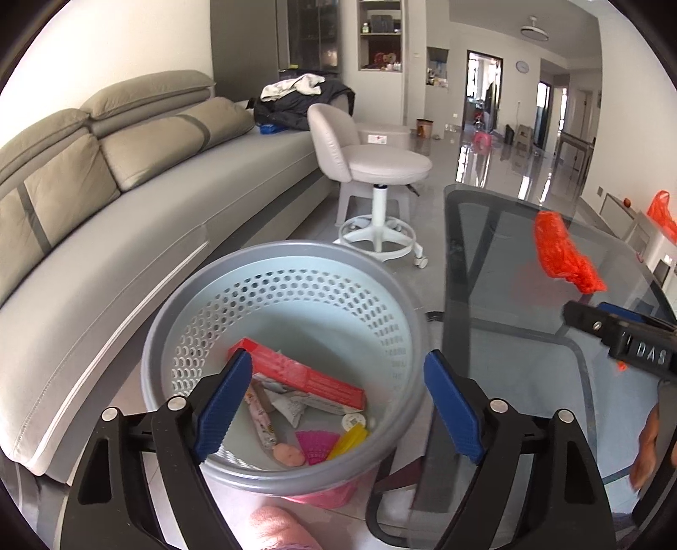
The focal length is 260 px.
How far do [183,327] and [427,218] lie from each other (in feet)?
4.215

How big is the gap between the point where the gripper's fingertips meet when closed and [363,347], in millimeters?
216

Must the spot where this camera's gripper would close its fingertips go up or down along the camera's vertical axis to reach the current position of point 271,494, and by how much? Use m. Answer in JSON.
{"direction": "down", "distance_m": 0.095}

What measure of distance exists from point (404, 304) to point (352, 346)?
0.152 meters

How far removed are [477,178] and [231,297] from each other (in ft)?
8.493

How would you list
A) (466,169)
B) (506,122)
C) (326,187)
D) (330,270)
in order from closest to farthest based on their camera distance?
(330,270) → (326,187) → (466,169) → (506,122)

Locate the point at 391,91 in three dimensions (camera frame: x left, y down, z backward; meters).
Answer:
(-0.447, -1.619, -1.718)

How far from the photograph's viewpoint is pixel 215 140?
3.037ft

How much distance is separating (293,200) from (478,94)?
536.4 centimetres

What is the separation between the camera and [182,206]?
0.412 meters

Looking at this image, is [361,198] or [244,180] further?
[361,198]

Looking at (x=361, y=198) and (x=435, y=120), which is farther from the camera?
(x=435, y=120)

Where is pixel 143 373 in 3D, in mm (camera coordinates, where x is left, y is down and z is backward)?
(168, 78, -167)

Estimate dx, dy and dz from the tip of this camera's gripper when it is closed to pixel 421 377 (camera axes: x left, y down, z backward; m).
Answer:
(-0.059, 0.032, -0.039)

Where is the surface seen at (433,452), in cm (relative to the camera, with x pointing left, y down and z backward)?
(-7.0, 12.3, -15.1)

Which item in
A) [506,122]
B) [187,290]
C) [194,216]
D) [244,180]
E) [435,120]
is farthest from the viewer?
[506,122]

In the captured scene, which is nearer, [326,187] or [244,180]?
[244,180]

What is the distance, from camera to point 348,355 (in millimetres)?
377

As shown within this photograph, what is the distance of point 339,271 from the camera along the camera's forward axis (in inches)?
11.91

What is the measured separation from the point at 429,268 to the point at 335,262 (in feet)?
2.476

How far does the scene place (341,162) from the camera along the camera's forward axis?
64.1 centimetres

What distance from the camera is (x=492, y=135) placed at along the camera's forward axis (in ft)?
13.264

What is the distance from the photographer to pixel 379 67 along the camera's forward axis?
167.2 cm

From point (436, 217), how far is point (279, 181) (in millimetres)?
935

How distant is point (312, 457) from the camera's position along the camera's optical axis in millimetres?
322

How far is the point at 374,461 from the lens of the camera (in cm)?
13.2

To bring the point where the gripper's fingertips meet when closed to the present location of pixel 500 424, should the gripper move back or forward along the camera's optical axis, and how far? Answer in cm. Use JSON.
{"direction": "back", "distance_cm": 7.4}
